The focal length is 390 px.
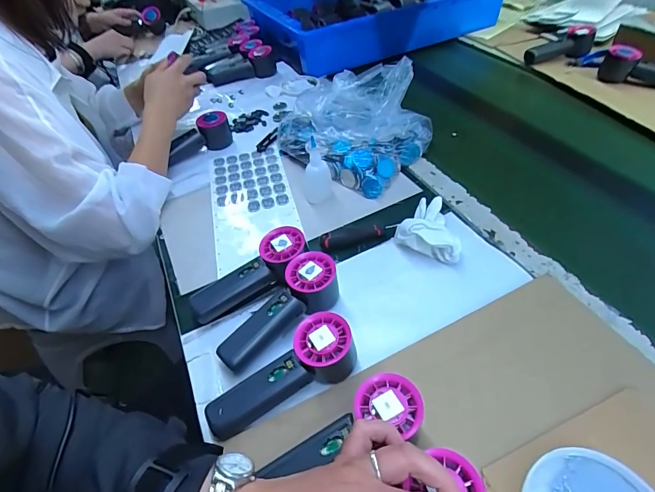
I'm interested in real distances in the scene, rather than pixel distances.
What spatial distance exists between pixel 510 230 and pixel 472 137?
0.293 m

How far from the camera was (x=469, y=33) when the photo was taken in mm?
1073

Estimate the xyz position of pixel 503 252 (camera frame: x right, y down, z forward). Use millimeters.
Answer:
(225, 8, 493)

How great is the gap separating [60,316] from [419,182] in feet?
2.191

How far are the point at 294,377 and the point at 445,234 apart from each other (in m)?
0.254

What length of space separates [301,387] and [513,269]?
28.8 cm

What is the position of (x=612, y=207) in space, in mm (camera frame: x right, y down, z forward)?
(557, -75, 756)

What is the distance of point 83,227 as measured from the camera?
21.29 inches

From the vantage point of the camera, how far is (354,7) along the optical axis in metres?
1.155

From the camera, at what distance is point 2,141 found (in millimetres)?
482

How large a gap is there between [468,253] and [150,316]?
0.659m

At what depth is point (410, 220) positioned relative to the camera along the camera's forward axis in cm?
48.2

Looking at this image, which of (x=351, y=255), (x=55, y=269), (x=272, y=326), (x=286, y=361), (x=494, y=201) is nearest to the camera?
(x=286, y=361)

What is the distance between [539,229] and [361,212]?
1.592 feet

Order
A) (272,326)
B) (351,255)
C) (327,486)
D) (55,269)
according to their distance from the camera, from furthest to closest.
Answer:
(55,269), (351,255), (272,326), (327,486)

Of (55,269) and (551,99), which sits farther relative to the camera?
(551,99)

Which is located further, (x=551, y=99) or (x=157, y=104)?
(x=551, y=99)

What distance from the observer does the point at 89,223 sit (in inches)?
21.26

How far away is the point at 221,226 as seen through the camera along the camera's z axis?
22.33 inches

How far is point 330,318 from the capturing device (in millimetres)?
388

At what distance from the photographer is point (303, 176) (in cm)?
63.0

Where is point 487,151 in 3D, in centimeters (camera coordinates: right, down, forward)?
(30.9, -18.3, 74.9)

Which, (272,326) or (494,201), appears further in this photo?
(494,201)
